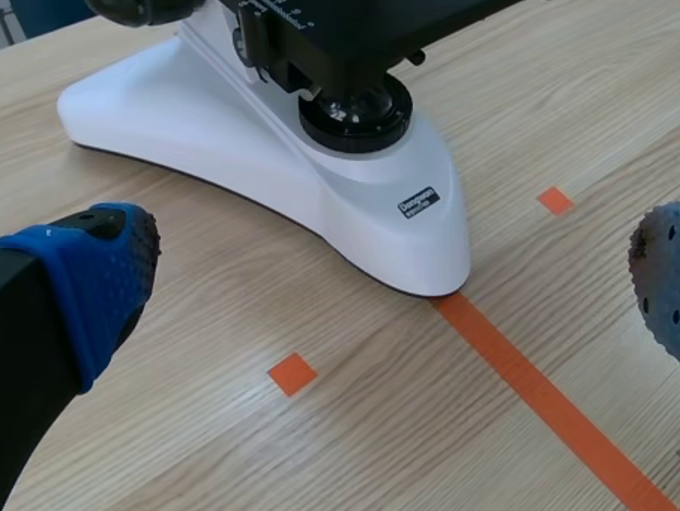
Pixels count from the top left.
The range from the camera to pixel (358, 405) is 32 centimetres.
Between pixel (488, 496) and pixel (48, 359), the one lying at greater depth is pixel (488, 496).
The distance from the camera to pixel (267, 56) is 23 centimetres.
Pixel (463, 286) lies at roughly 36 centimetres from the camera.
When pixel (439, 60) and pixel (245, 487) are compared by distance to the camera, the closer is pixel (245, 487).
